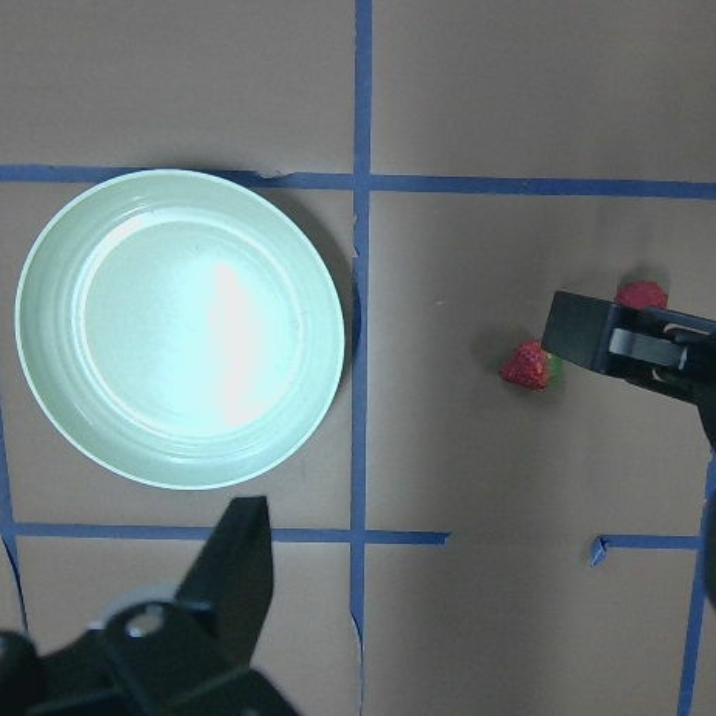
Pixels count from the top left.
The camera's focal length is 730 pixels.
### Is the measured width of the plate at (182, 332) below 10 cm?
no

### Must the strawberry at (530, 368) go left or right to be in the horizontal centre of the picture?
left

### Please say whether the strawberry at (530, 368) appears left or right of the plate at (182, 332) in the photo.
right

